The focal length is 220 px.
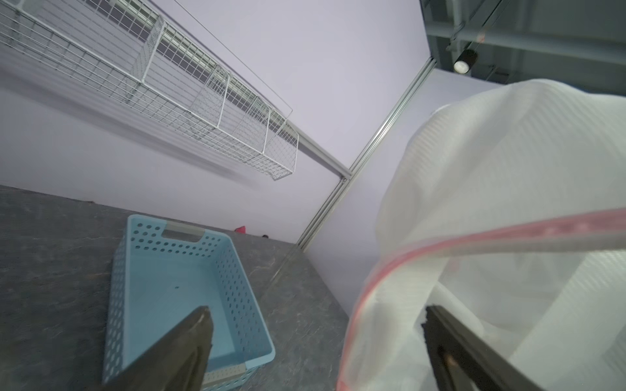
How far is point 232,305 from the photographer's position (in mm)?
456

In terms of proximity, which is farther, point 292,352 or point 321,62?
point 321,62

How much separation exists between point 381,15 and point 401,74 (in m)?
0.243

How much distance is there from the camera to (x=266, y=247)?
0.799 m

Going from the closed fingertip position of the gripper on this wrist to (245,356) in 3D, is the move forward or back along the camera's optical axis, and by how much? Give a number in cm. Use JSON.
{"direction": "forward", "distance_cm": 29.7}

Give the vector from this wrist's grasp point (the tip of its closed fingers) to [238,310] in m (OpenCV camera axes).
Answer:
(-0.155, 0.171, 0.347)

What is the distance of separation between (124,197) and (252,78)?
0.399m

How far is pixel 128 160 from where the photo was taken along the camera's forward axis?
48.6cm

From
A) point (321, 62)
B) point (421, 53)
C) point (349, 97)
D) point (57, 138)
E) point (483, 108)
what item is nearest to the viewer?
point (483, 108)

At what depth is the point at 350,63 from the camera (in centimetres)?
67.2

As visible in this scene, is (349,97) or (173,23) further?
(349,97)

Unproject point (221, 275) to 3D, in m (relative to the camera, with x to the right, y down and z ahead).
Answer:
(-0.217, 0.177, 0.506)

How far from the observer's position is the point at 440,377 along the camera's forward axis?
8.4 centimetres

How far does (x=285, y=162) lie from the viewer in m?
0.712

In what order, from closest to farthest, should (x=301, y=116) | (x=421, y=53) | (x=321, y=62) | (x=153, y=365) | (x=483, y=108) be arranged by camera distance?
(x=153, y=365) → (x=483, y=108) → (x=321, y=62) → (x=301, y=116) → (x=421, y=53)

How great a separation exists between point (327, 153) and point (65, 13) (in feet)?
2.124

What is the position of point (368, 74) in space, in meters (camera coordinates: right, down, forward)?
(0.177, -0.374, 0.739)

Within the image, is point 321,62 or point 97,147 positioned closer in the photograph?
point 97,147

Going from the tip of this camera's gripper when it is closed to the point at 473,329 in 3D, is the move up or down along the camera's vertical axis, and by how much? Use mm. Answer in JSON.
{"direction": "down", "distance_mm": 22}

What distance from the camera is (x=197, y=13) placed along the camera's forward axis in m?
0.413

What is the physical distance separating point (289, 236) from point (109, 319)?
67.6 centimetres

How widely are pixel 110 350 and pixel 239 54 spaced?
523mm

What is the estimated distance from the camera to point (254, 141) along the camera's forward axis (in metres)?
0.618

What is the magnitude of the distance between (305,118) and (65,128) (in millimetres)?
517

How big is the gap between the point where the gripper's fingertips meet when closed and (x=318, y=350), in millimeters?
570

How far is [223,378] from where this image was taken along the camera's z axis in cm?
28.6

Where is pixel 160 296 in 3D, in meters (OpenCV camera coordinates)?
(-0.283, 0.177, 0.400)
